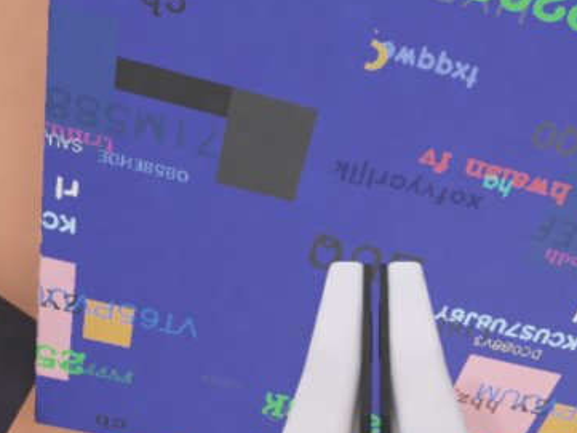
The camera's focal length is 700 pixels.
- The box located at (467, 128): more than 0.09m from the lens or not? (yes/no)
- yes
- What's the camera depth reading for pixel (98, 313)? Roughly is fine. Use a full sentence.
- Pixel (98, 313) sits 0.17m from the camera.
- Check whether the distance from the camera to pixel (157, 254) is below 0.08m. (yes/no)
- no
- Determine the additional camera distance of pixel (242, 429) over pixel (445, 323). Roughly is fine. Use a full sentence.
- The depth gap between pixel (445, 323) and the farther pixel (242, 429) is 0.03m.
- How far does pixel (96, 63) lie from the point of view of this shot? Roughly is fine. Use a full sentence.
- The camera sees pixel (96, 63) at a depth of 0.14m.
- Q: distance between the box located at (467, 128) and pixel (98, 313)? Roughly is fine. Use a full sentence.
- Between the box located at (467, 128) and pixel (98, 313), the distance is 0.10m.
